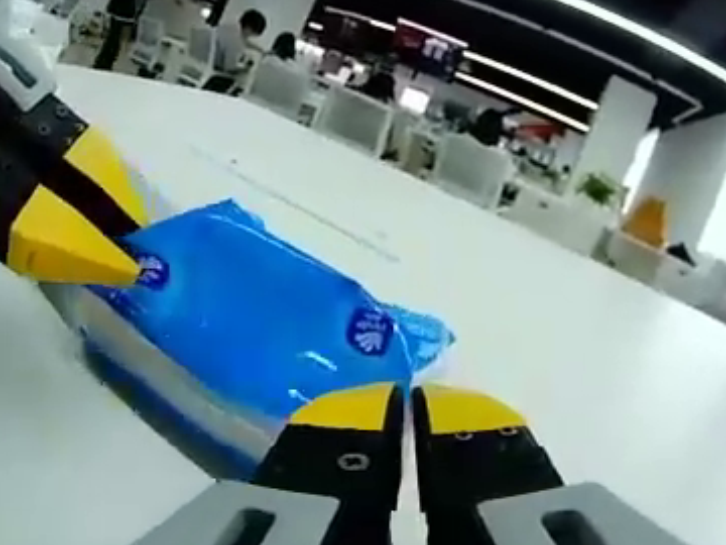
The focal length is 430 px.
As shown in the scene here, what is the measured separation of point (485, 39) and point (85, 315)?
5.118 meters

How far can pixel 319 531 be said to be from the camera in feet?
0.187

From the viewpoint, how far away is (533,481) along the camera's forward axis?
2.70 inches

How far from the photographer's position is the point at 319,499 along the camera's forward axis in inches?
2.59

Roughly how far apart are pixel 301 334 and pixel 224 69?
3466mm

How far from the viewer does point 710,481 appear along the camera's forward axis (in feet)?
0.630

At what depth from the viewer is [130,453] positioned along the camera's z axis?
11.9cm

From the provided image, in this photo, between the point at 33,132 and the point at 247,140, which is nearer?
the point at 33,132

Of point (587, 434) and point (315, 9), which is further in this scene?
point (315, 9)

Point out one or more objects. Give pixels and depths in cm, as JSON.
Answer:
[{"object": "blue plastic pack", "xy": [251, 309], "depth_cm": 14.5}]

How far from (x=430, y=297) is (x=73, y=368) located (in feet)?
0.886

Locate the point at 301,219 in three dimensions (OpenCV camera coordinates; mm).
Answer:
(-59, -50, 404)

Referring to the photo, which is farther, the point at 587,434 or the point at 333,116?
the point at 333,116

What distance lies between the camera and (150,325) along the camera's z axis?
139 millimetres

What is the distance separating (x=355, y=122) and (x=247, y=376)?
9.397ft

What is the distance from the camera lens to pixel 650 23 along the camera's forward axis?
292.1 cm

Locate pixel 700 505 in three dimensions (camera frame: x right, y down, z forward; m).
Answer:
(0.191, 0.153, 0.168)

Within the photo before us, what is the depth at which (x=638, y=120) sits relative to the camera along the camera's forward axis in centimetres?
411.8
